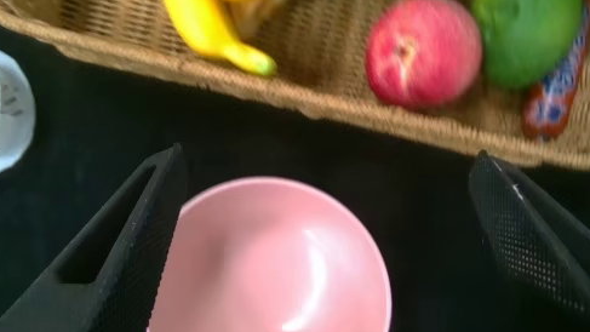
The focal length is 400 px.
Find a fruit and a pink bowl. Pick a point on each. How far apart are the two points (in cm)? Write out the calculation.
Fruit: pixel (424, 53), depth ≈ 22.3 cm
Pink bowl: pixel (270, 318), depth ≈ 29.1 cm
Gap in the image plane ≈ 19.7 cm
Depth gap = 29.1 − 22.3 = 6.8 cm
Total distance = √(gap in the image plane² + depth gap²) = √(19.7² + 6.8²) = 20.8 cm
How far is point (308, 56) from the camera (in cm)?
29.2
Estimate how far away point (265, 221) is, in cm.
28.5
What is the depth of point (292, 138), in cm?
29.6
